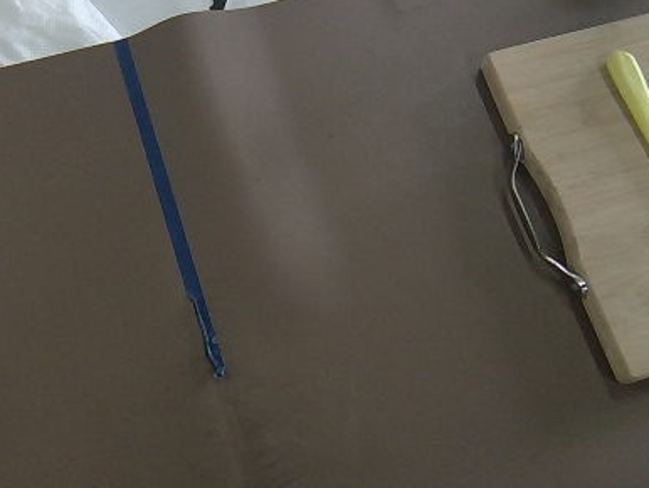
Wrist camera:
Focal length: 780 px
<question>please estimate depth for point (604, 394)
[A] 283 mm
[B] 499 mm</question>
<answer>[B]</answer>
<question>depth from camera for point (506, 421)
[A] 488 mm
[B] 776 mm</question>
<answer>[A]</answer>
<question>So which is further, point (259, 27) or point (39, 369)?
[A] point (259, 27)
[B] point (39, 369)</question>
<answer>[A]</answer>
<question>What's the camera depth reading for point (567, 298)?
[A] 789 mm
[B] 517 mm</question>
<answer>[B]</answer>
